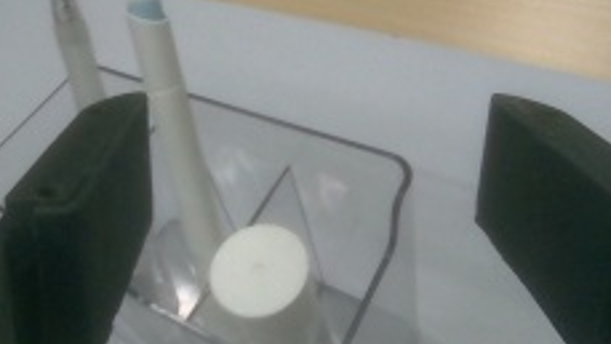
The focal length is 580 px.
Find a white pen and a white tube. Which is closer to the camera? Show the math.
White pen: pixel (73, 38), depth ≈ 19.9 cm
White tube: pixel (262, 284), depth ≈ 15.0 cm
Compare the depths: 15.0 < 19.9
Answer: white tube
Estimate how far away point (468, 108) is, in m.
0.293
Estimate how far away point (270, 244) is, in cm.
15.8
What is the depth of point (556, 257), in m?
0.081
